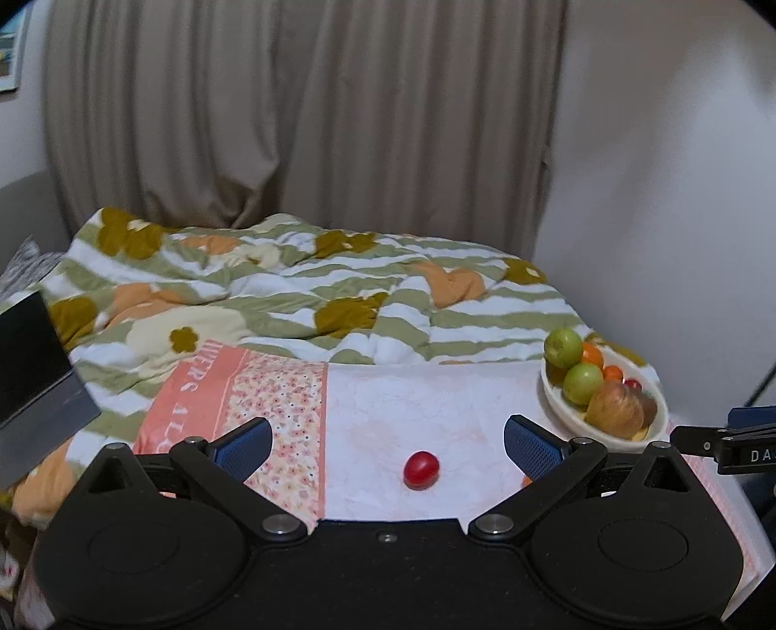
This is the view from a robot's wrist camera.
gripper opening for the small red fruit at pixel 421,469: 3 cm
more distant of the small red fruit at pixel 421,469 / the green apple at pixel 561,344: The green apple
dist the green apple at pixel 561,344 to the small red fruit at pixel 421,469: 24 cm
